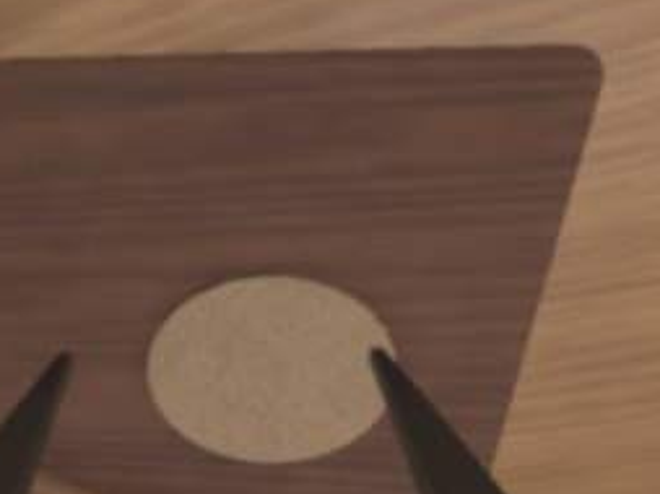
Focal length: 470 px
Prompt: From where the camera sits, does the point at (450,42) lie nearer than the coaster at (268,367)?
Response: Yes.

Prompt: In terms of distance from the camera, does the point at (146,380) exceed the point at (219,232)?
Response: Yes.

Prompt: I'm checking: the point at (131,32) further than 20 cm from the camera?
Response: No.

Prompt: So how far away from us is the point at (9,113) in this picture?
Response: Somewhere near 12.9 cm.

Prompt: Could you check if the point at (318,323) is closer to the camera than 9 cm?
Response: No.

Prompt: Tell me the distance from the viewpoint to the point at (133,344).
Response: Roughly 18.7 cm.

